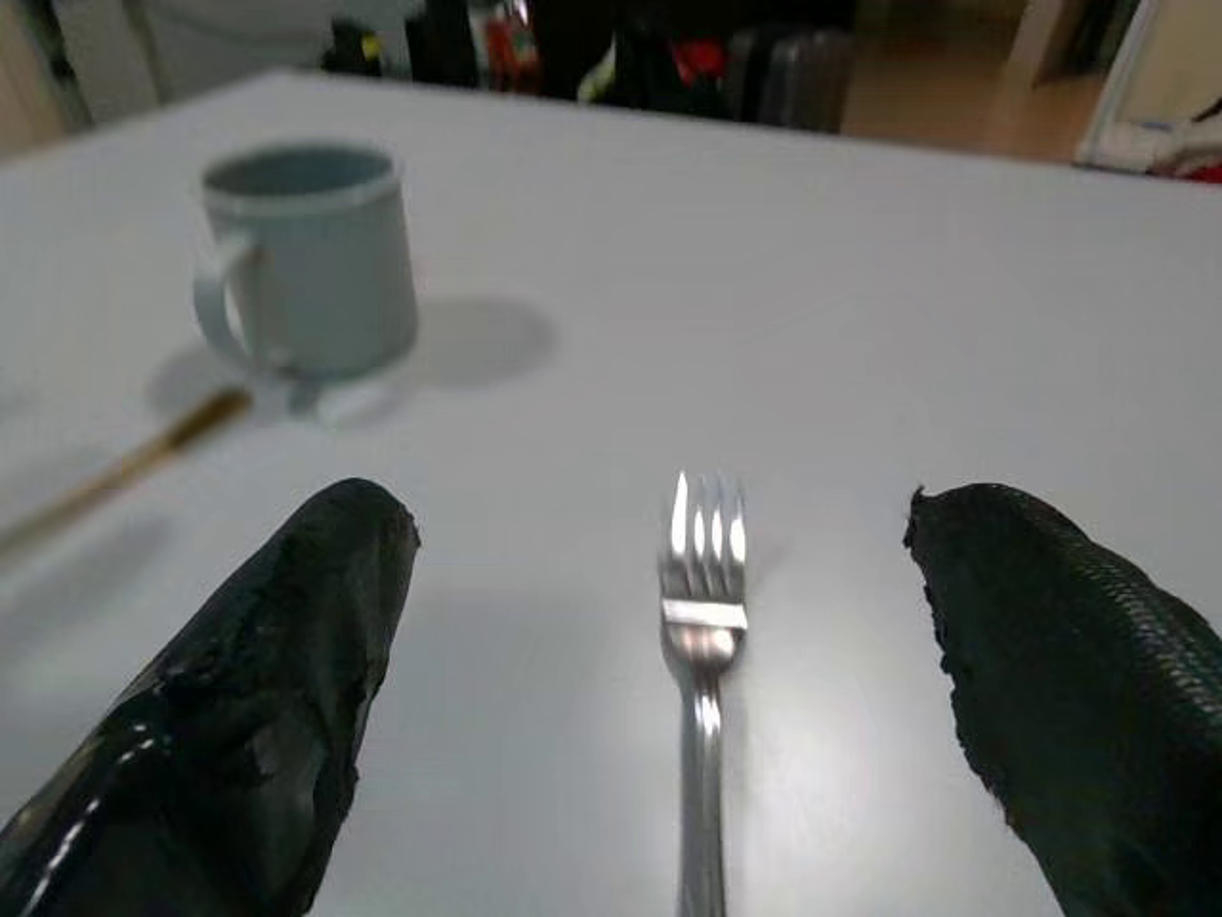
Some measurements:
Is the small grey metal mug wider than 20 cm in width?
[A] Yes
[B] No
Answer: B
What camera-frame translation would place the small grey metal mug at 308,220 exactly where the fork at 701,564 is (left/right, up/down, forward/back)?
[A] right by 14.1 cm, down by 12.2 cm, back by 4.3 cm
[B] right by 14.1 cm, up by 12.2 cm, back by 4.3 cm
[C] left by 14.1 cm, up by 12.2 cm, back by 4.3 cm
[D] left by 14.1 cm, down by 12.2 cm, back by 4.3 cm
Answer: A
